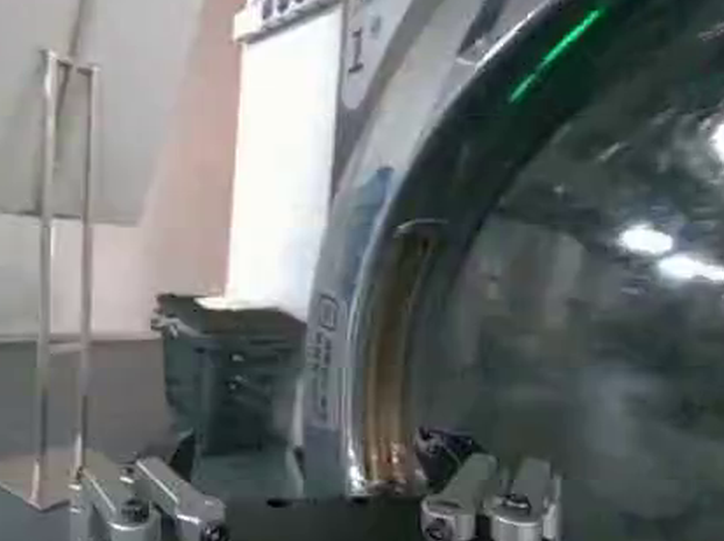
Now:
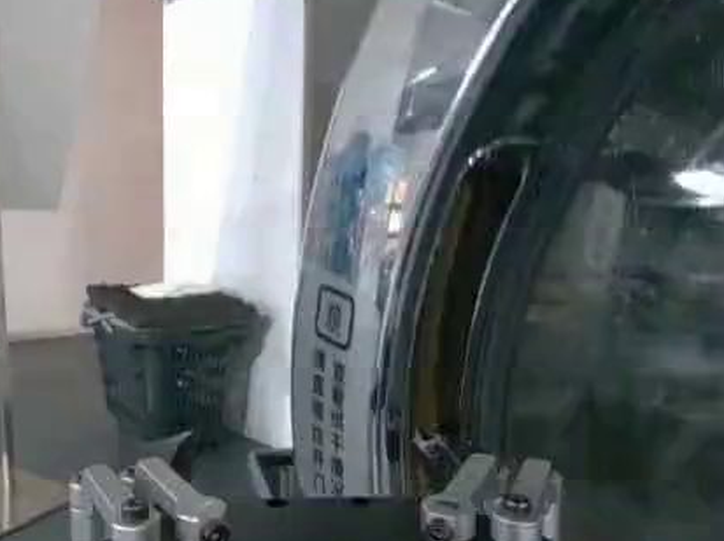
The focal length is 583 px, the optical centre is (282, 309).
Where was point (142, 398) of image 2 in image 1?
[199, 396]
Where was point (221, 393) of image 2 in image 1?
[269, 398]
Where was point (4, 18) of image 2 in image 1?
[111, 61]
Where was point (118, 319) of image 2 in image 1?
[183, 324]
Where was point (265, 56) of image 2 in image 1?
[332, 98]
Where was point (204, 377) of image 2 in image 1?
[254, 383]
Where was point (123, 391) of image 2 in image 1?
[182, 390]
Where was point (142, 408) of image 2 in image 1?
[197, 407]
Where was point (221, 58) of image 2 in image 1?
[293, 97]
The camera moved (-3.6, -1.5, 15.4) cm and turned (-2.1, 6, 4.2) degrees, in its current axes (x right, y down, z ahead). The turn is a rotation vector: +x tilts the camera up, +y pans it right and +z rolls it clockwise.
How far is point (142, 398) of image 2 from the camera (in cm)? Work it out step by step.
In image 1: (199, 396)
Lens distortion: small
Corrected for the turn = (199, 396) rotated by (2.1, -6, -4.2) degrees = (142, 384)
Parallax in y = 384 - 398 = -14 px
Pixels from centre = 384 - 309 = 75 px
Depth = (focal length × move down - pixels from centre × move ahead) / parallax = (583 × (-1.5) - 75 × 15.4) / (-14) = (-874.5 - 1155) / (-14) = -2029.5 / (-14) = 145.0 cm
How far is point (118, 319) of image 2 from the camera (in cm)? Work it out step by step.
In image 1: (183, 324)
Lens distortion: small
Corrected for the turn = (183, 324) rotated by (2.1, -6, -4.2) degrees = (120, 312)
Parallax in y = 312 - 319 = -7 px, too small to triangulate
Depth ≈ 144.9 cm
